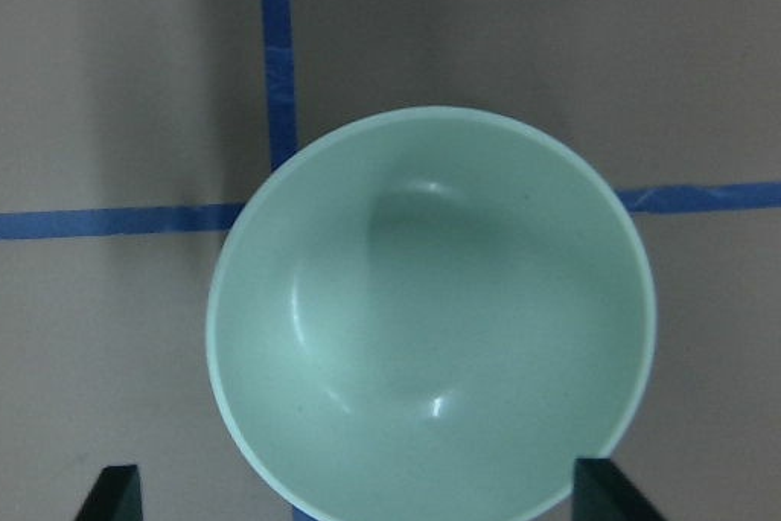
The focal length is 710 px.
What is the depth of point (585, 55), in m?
0.253
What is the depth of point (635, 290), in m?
0.211
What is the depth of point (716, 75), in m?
0.256
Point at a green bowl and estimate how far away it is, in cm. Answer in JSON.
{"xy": [431, 320], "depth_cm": 25.6}
